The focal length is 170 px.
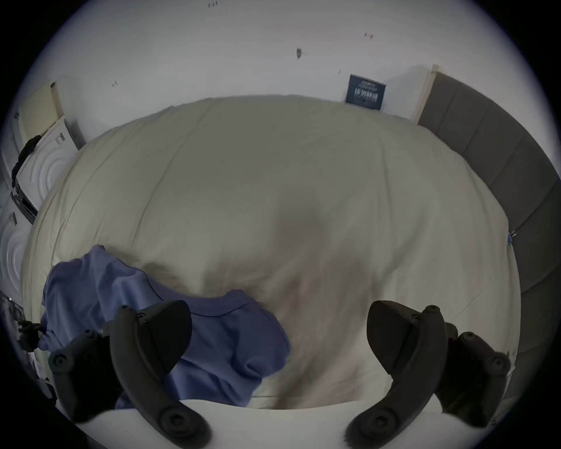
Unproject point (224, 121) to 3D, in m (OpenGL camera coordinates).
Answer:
(-0.134, 0.248, -0.333)

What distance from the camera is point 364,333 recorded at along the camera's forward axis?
113 mm

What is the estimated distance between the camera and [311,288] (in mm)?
137

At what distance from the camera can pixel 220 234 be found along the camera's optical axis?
6.46 inches

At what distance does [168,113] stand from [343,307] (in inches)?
29.46

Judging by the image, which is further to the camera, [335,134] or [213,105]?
[213,105]

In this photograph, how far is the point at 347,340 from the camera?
11.2 cm

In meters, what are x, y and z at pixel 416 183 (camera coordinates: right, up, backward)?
(0.232, 0.071, -0.215)

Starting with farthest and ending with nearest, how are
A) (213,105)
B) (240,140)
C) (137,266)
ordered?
(213,105) > (240,140) > (137,266)

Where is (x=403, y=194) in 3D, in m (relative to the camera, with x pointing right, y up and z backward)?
(0.181, 0.044, -0.199)

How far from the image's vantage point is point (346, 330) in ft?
0.382

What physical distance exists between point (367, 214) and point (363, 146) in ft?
0.576

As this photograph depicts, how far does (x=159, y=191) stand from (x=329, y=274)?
0.813 ft

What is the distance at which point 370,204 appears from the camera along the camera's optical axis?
0.188 m

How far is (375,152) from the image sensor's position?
10.21 inches

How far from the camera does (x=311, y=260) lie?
151 millimetres

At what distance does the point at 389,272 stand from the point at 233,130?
35.9 cm

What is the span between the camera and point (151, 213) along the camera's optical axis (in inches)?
6.96

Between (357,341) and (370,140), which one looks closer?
(357,341)

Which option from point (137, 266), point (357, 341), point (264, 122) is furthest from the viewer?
point (264, 122)

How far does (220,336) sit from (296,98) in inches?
25.90

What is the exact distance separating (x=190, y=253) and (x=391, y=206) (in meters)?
0.245

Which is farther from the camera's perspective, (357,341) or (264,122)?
(264,122)
